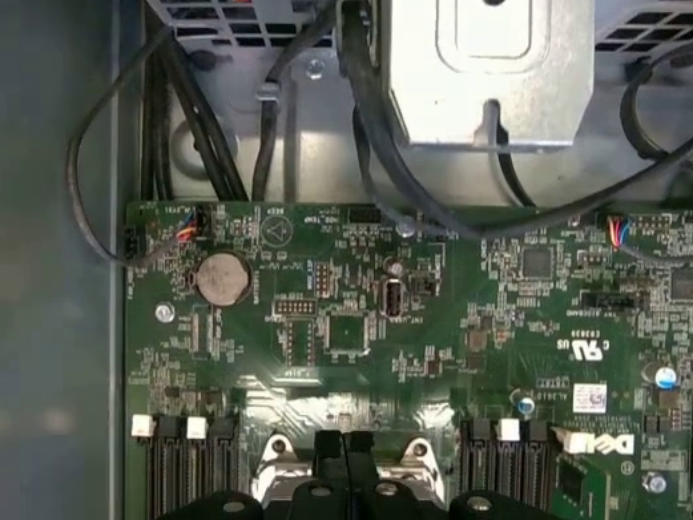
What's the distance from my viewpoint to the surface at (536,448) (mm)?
208

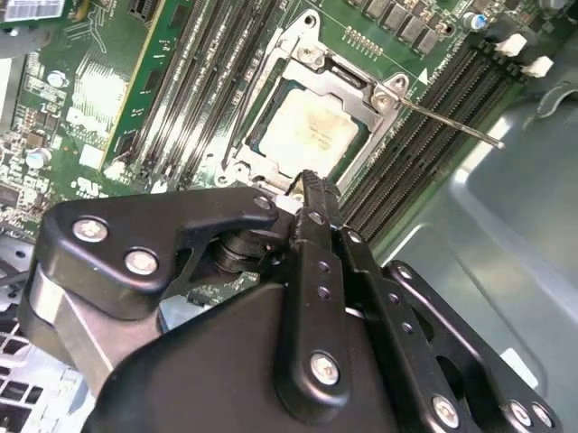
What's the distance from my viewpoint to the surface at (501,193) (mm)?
185

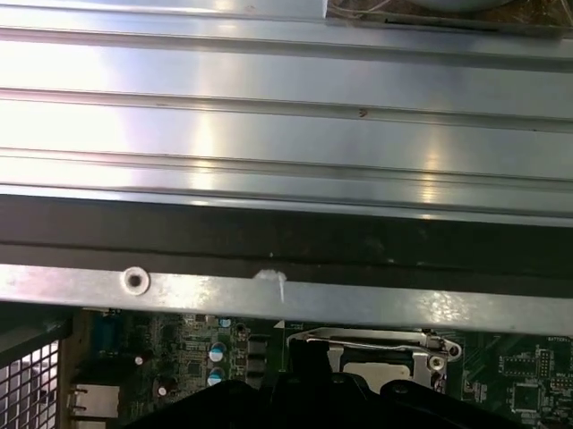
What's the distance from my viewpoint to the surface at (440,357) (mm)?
204

